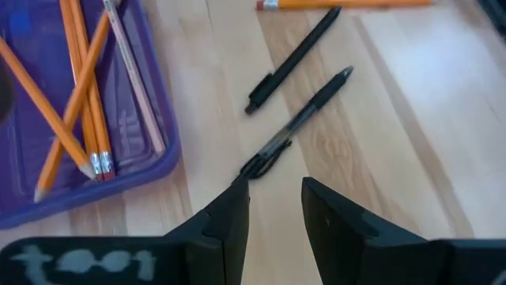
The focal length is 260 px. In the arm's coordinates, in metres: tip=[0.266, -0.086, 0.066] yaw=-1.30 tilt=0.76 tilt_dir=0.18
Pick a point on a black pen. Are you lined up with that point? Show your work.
Black pen: at (257, 166)
Going straight down, the gripper lands at: (260, 215)
Offset right in the image ~ -0.003 m
Offset up in the image ~ 0.034 m
Image right, in the arm's axes = (cos(yaw), sin(yaw)) = (cos(-1.30), sin(-1.30)) = (0.267, -0.964)
Image up, in the arm's axes = (-sin(yaw), cos(yaw)) = (0.964, 0.267)
Move = offset right * image right + offset up * image up = -0.003 * (0.267, -0.964) + 0.034 * (0.964, 0.267) = (0.032, 0.012) m
Goal = tip + move = (0.266, -0.086) + (0.032, 0.012) = (0.298, -0.074) m
Distance to move = sqrt(0.032**2 + 0.012**2) = 0.034 m
Lined up (within 0.02 m)? 0.034 >= 0.02, so no
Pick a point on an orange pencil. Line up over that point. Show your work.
Orange pencil: at (46, 178)
Going straight down, the gripper lands at: (260, 215)
Offset right in the image ~ -0.135 m
Offset up in the image ~ 0.018 m
Image right, in the arm's axes = (cos(yaw), sin(yaw)) = (cos(-1.30), sin(-1.30)) = (0.267, -0.964)
Image up, in the arm's axes = (-sin(yaw), cos(yaw)) = (0.964, 0.267)
Move = offset right * image right + offset up * image up = -0.135 * (0.267, -0.964) + 0.018 * (0.964, 0.267) = (-0.019, 0.135) m
Goal = tip + move = (0.266, -0.086) + (-0.019, 0.135) = (0.247, 0.049) m
Distance to move = sqrt((-0.019)**2 + 0.135**2) = 0.136 m
Lined up before the move (within 0.02 m)? 0.136 >= 0.02, so no
